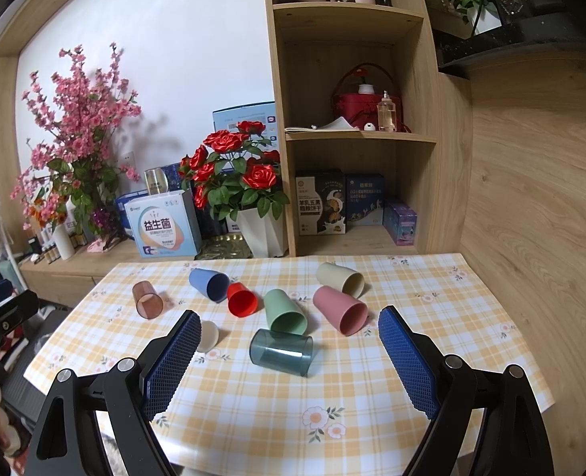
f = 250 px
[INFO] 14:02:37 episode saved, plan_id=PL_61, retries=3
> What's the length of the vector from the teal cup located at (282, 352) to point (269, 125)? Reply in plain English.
Close to 75.7 cm.
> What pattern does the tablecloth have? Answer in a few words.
Checked, with printed flowers
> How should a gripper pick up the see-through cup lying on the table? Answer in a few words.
Grip its sides gently
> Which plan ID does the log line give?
The plan ID in the log line is PL_61.
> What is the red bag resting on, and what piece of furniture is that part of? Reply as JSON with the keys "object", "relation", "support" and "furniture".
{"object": "red bag", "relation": "on", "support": "shelf", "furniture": "wooden cabinet"}
